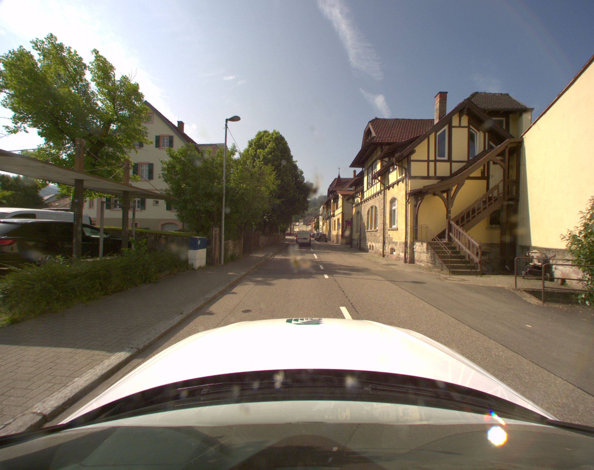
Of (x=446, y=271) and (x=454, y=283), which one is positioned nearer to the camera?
(x=454, y=283)

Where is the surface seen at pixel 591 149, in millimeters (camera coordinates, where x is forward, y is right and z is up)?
(5972, 7804, 2227)

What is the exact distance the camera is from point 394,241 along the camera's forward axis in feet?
45.1

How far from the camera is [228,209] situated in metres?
9.99

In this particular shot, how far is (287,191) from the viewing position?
77.4ft

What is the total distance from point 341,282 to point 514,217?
10019mm

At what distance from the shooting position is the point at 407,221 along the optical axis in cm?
1206

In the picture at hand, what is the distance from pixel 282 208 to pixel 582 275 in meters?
20.7

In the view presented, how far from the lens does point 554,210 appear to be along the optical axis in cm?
772

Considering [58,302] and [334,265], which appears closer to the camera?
[58,302]

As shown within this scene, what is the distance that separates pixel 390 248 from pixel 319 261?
5509mm

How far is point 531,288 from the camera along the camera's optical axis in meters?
6.34

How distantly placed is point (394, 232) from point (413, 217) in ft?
7.02

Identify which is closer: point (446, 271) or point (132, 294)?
point (132, 294)

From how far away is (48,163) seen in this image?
4.35 meters

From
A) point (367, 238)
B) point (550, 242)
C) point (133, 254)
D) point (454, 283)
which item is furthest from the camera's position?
point (367, 238)

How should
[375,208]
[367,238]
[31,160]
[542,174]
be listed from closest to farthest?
[31,160] → [542,174] → [375,208] → [367,238]

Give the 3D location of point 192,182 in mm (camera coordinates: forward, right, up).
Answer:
(9074, -4453, 2054)

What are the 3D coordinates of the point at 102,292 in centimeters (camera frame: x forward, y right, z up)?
(471, -422, -123)

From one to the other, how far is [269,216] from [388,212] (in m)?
12.8

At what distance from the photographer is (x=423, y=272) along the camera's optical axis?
9151 millimetres

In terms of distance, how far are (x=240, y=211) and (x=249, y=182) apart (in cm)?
179

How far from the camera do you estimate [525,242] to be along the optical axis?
32.6ft
